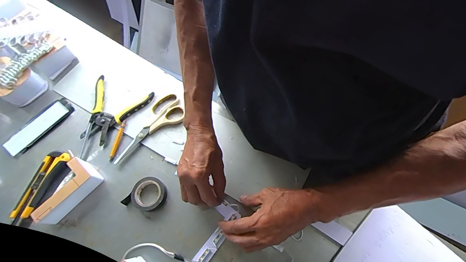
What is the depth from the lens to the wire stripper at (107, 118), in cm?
50.9
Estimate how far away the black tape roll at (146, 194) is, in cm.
43.0
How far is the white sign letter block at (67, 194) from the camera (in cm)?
42.5
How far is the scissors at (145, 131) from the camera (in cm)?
49.0
